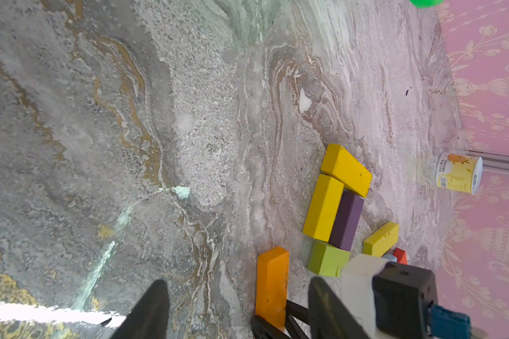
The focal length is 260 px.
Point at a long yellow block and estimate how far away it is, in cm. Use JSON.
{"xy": [324, 207], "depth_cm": 26.6}
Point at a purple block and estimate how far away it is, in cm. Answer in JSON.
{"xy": [346, 221], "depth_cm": 30.4}
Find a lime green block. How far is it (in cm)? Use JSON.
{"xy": [327, 258], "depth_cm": 28.3}
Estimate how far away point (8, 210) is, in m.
0.119
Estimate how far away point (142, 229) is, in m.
0.161
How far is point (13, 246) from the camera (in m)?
0.122
